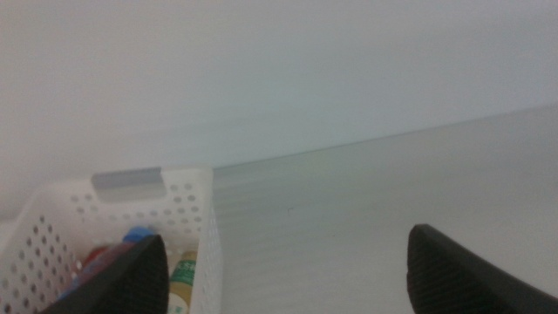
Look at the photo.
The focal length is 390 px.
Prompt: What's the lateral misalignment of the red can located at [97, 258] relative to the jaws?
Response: 18.7cm to the left

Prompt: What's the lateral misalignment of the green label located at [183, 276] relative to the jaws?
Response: 10.2cm to the left

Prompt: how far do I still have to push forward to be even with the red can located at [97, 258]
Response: 23.7cm

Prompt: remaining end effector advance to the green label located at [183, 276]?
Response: 23.8cm

